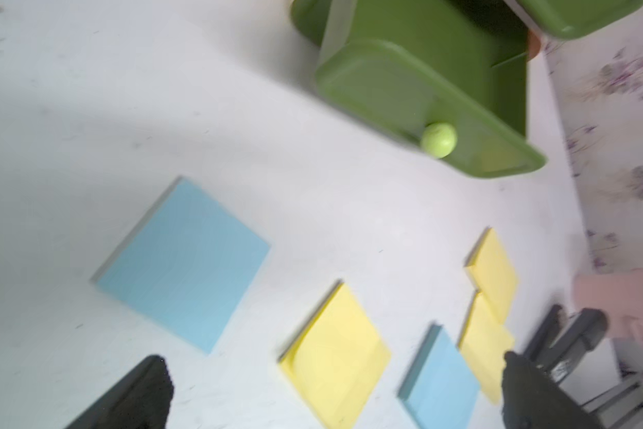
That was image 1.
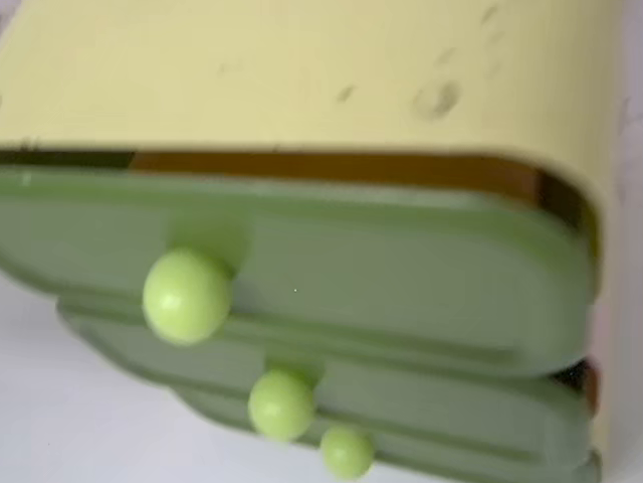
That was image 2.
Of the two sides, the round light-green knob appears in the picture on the left.
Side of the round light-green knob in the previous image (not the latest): right.
